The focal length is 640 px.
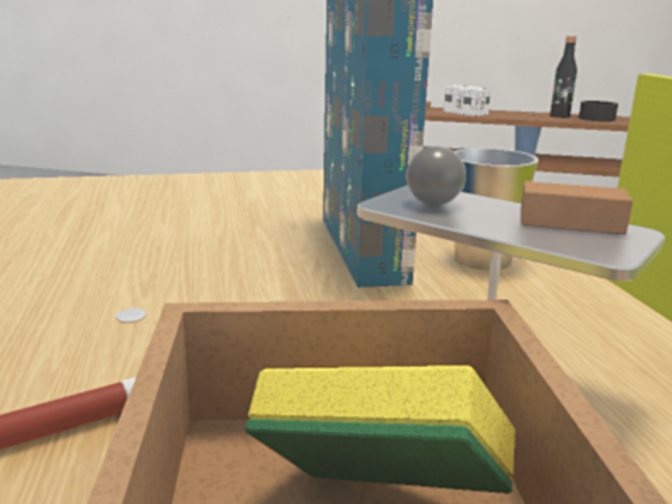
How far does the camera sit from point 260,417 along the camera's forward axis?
0.292 metres

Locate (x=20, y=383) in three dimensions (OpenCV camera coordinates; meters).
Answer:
(-0.209, 0.087, 0.417)

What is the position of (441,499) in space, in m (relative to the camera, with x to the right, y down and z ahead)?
(0.053, 0.125, 0.327)

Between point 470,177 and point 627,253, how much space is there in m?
0.243

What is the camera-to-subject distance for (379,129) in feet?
1.735

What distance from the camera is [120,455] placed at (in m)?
0.240

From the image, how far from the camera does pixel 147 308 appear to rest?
52.6 centimetres

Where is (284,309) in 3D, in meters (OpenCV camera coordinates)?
(-0.029, 0.033, 0.361)

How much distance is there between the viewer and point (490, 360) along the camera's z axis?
1.236ft

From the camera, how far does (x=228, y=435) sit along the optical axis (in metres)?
0.368

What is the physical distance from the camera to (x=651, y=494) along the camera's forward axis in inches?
9.10

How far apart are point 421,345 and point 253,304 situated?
100mm

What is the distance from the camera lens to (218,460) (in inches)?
13.68

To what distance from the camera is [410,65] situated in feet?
1.689

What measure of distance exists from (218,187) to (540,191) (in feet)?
1.882
